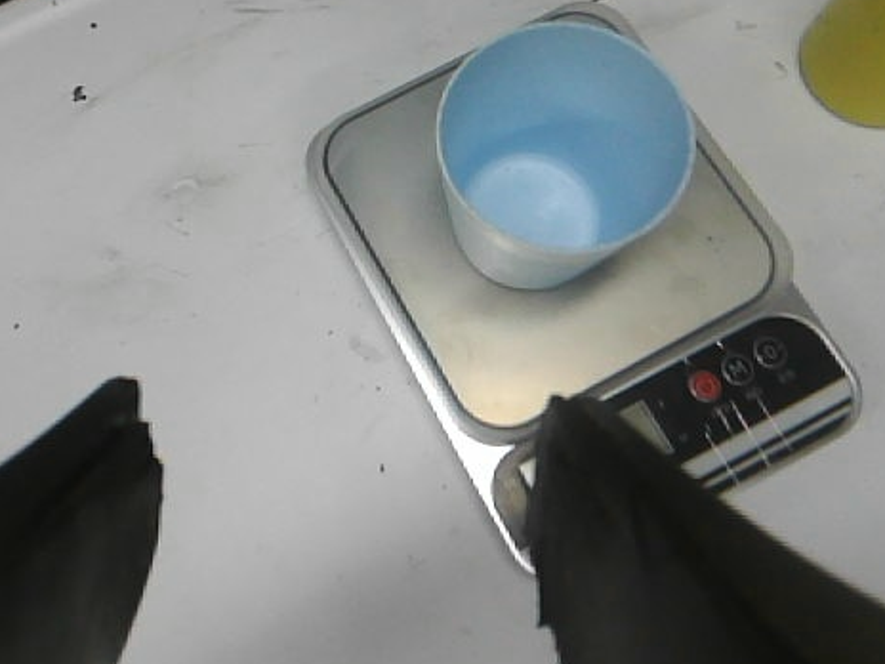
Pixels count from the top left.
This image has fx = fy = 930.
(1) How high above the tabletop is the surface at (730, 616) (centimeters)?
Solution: Approx. 29.6 cm
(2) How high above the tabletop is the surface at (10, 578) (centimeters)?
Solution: Approx. 29.6 cm
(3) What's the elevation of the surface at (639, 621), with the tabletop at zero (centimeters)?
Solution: Approx. 27.9 cm
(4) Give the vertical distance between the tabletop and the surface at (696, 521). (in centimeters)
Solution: Approx. 28.7 cm
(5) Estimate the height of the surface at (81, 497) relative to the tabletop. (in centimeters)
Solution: Approx. 28.2 cm
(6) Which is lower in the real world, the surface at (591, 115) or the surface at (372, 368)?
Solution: The surface at (372, 368)
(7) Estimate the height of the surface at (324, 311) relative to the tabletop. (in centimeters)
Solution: Approx. 0.0 cm
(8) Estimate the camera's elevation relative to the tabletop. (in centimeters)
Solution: Approx. 37.6 cm
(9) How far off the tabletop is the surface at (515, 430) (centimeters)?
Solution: Approx. 3.3 cm
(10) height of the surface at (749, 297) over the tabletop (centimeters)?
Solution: Approx. 3.6 cm
